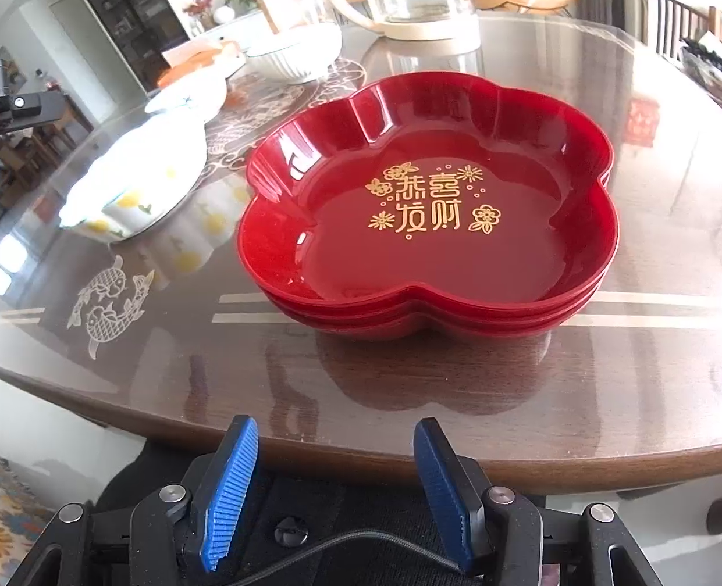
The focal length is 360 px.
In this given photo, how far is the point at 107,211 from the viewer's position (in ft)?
0.743

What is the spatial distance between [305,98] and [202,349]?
0.963 feet

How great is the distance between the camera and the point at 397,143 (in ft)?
0.670

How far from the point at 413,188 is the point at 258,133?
0.213 meters

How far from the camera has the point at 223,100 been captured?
0.386 m

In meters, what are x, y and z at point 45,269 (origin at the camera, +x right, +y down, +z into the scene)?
(-0.388, -0.043, 0.320)

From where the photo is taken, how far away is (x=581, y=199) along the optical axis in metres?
0.139

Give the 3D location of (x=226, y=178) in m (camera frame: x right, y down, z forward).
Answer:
(-0.113, -0.101, 0.284)

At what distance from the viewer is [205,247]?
234 millimetres

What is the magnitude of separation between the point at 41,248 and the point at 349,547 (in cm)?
55.0

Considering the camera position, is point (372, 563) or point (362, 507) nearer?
point (372, 563)

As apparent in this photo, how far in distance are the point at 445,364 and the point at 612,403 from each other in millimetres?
78

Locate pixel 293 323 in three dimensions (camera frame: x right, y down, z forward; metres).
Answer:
(-0.034, 0.015, 0.178)

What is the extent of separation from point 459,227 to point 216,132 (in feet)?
1.055

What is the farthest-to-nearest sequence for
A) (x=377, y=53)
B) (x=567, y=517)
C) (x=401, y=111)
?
(x=377, y=53)
(x=401, y=111)
(x=567, y=517)

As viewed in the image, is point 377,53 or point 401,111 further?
point 377,53

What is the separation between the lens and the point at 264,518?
145 mm

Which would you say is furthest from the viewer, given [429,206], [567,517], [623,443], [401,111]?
[401,111]

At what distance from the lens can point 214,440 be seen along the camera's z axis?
0.505ft

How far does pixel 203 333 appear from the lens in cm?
18.9

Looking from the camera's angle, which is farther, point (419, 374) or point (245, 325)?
point (245, 325)

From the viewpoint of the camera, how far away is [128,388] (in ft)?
0.593

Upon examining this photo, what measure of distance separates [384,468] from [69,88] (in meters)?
5.004
